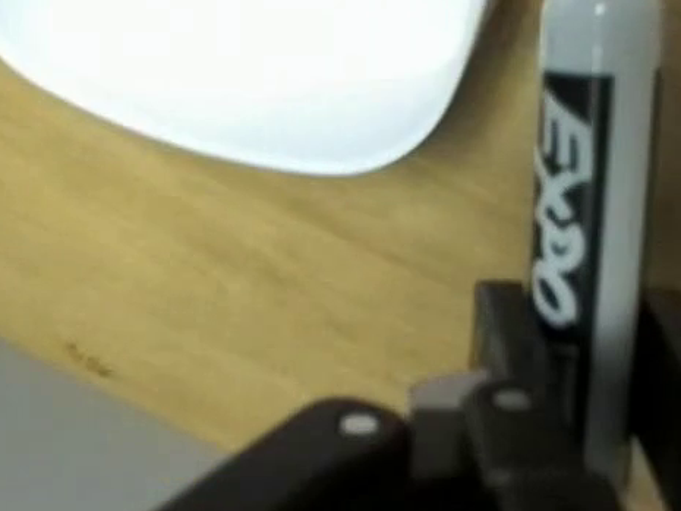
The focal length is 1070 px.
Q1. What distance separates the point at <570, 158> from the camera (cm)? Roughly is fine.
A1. Approximately 15 cm.

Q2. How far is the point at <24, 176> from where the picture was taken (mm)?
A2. Approximately 452 mm.

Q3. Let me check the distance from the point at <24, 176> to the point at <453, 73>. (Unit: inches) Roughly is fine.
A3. Approximately 9 in.

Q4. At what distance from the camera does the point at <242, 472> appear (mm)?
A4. Approximately 115 mm.

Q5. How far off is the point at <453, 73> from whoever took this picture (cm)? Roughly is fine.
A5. Approximately 29 cm.

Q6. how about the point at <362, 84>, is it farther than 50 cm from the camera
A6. No.

